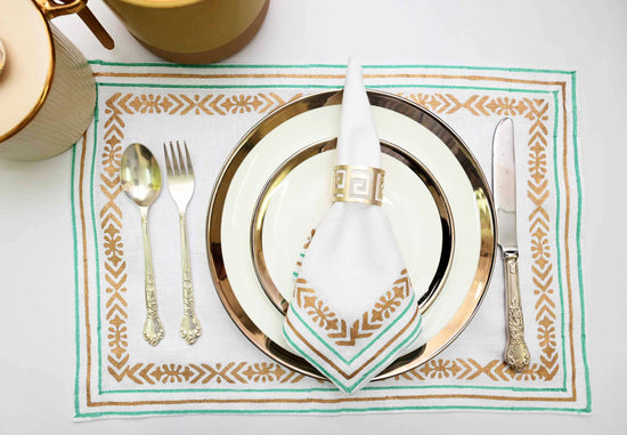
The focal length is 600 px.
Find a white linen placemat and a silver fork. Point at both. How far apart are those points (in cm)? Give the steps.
White linen placemat: at (221, 344), depth ≈ 58.0 cm
Silver fork: at (181, 200), depth ≈ 57.7 cm
Gap across the image ≈ 14.5 cm
Depth gap = 58.0 - 57.7 = 0.3 cm
Distance = √(gap across the image² + depth gap²) = √(14.5² + 0.3²) = 14.5 cm
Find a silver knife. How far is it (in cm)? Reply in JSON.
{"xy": [509, 239], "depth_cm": 57.5}
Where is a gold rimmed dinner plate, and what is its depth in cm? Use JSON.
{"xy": [318, 130], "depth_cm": 56.2}
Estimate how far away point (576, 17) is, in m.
0.607
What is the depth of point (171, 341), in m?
0.580
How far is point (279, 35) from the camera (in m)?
0.595
